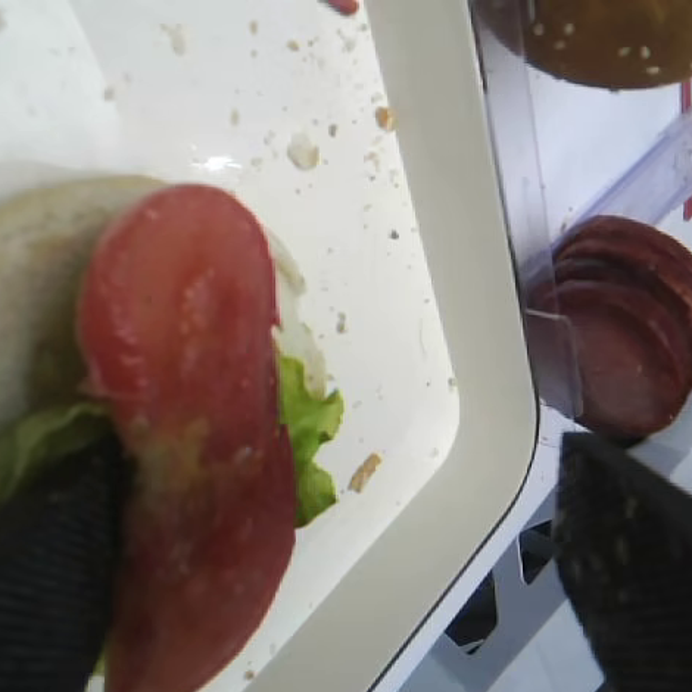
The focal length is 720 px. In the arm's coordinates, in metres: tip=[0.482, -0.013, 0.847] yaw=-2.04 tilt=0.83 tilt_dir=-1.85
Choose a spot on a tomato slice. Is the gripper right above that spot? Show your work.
Tomato slice: pixel (178, 309)
Where the gripper would land: (290, 461)
Offset right in the image ≈ -0.021 m
Offset up in the image ≈ 0.031 m
Image right, in the arm's axes = (cos(yaw), sin(yaw)) = (cos(-2.04), sin(-2.04)) = (-0.452, -0.892)
Image up, in the arm's axes = (-sin(yaw), cos(yaw)) = (0.892, -0.452)
Move = offset right × image right + offset up × image up = -0.021 × (-0.452, -0.892) + 0.031 × (0.892, -0.452) = (0.037, 0.005) m
New position = tip + move = (0.482, -0.013) + (0.037, 0.005) = (0.519, -0.008) m
Length of the move = √(0.037² + 0.005²) = 0.037 m
Lined up (within 0.02 m)? 0.037 ≥ 0.02, so no
